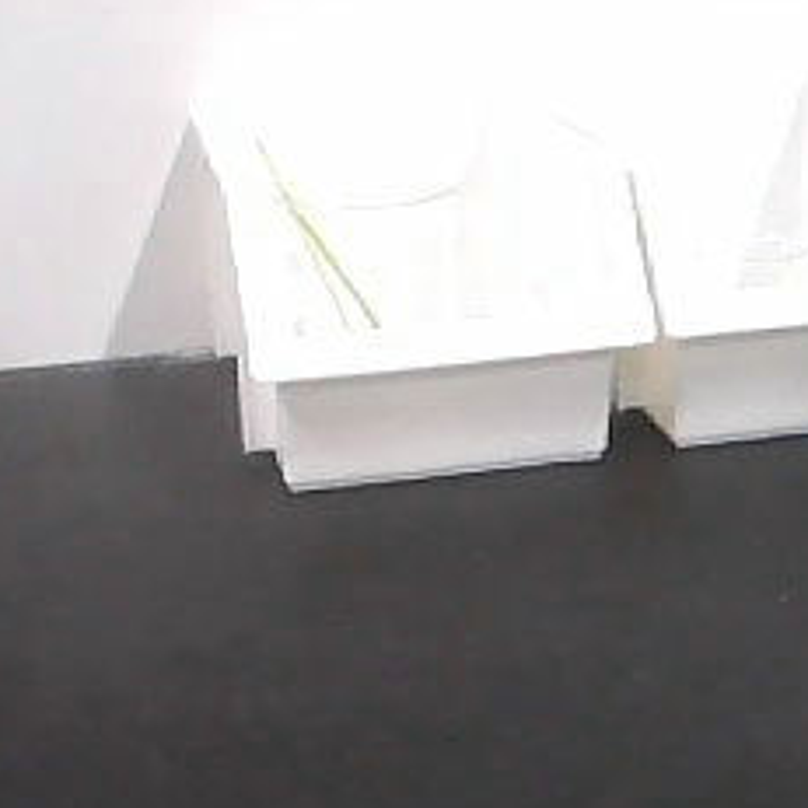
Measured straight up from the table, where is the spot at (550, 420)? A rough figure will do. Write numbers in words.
Two centimetres
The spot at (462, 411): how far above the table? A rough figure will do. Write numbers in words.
Three centimetres
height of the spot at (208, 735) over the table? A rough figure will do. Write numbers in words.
Zero centimetres
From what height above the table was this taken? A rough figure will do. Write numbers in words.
Twenty-five centimetres
